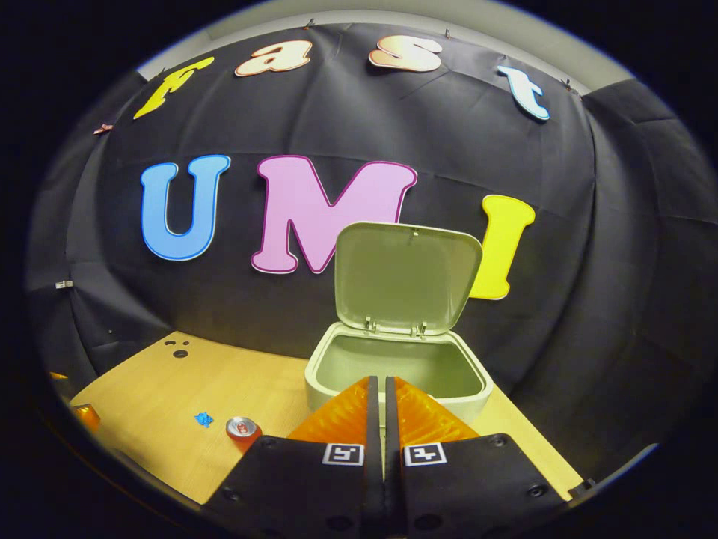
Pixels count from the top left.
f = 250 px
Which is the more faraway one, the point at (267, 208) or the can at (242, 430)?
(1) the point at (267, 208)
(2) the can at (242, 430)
(1)
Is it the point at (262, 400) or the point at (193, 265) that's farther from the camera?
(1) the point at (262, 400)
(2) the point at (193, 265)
(2)
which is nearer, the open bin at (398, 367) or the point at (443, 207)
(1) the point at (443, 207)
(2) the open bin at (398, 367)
(2)
